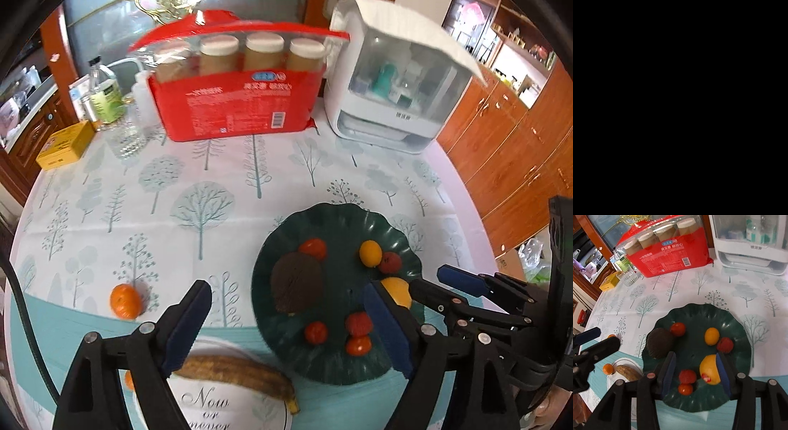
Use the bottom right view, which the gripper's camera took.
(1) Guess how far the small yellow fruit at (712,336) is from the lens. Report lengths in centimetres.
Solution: 20.9 cm.
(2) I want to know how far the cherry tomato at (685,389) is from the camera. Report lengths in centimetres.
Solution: 18.4 cm.
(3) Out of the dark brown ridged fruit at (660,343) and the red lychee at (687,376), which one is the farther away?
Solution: The dark brown ridged fruit.
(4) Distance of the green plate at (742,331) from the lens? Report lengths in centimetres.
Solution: 19.6 cm.
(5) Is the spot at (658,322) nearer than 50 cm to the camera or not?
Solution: Yes.
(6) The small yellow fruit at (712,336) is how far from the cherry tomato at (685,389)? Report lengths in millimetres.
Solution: 118 mm.
